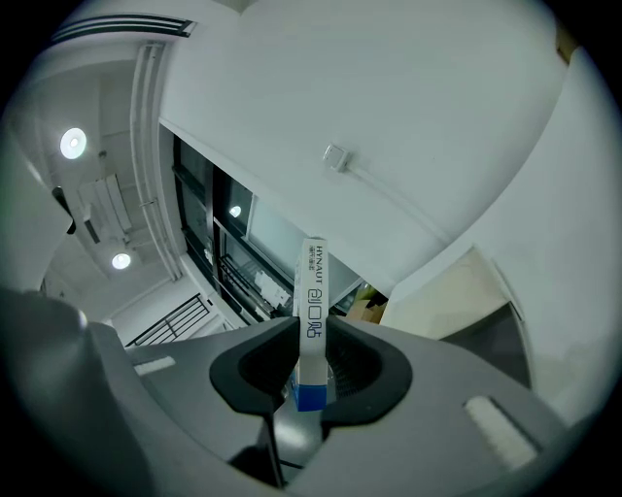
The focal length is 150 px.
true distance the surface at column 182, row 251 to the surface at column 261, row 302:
377.2 centimeters
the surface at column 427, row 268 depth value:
44.4 centimeters
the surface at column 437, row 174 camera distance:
36.6 centimeters
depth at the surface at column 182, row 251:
371.3 centimeters
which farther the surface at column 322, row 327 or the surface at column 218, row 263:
the surface at column 218, row 263
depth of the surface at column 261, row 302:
201.8 centimeters
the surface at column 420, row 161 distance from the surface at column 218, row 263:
295.2 centimeters
